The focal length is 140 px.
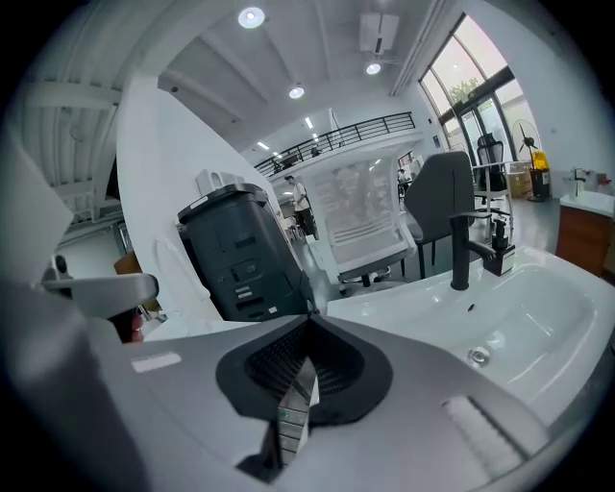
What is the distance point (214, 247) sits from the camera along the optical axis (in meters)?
0.759

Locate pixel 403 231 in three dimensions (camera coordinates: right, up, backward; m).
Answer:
(0.478, 0.060, -0.664)

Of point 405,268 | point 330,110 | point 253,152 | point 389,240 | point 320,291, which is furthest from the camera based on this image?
point 253,152

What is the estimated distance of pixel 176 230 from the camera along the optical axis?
692mm

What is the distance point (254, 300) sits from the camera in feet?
2.697

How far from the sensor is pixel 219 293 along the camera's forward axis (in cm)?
81.2

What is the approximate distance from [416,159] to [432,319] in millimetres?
6424

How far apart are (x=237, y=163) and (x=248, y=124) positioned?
9.821 feet

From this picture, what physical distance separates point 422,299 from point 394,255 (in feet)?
1.280

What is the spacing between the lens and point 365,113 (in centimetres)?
406.9

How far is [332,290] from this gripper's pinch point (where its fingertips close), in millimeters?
1266

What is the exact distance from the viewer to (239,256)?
773 millimetres

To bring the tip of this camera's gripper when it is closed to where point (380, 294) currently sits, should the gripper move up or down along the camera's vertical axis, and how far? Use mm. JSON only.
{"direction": "down", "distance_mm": 87}

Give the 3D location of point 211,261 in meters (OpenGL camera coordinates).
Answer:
(-0.594, -0.115, -0.775)

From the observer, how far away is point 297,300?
89.1cm

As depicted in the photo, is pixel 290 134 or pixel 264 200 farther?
pixel 290 134

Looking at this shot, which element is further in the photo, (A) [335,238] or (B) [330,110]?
(B) [330,110]

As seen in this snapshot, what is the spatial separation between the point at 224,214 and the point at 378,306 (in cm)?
82.7

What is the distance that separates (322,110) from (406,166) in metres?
3.917

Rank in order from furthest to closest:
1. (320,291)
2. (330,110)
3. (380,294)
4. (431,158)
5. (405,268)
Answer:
(330,110)
(320,291)
(405,268)
(431,158)
(380,294)

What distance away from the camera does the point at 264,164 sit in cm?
566.6

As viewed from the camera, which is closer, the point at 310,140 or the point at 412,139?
the point at 412,139

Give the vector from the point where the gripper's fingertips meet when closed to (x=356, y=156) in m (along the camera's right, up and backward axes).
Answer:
(0.190, 0.390, -0.391)

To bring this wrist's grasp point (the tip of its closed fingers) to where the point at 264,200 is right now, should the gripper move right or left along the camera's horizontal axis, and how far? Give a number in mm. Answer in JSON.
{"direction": "left", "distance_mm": 281}

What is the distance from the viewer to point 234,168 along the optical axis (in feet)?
9.171

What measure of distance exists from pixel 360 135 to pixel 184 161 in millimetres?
5342

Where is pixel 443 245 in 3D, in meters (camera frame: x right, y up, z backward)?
(1.406, -0.028, -1.199)
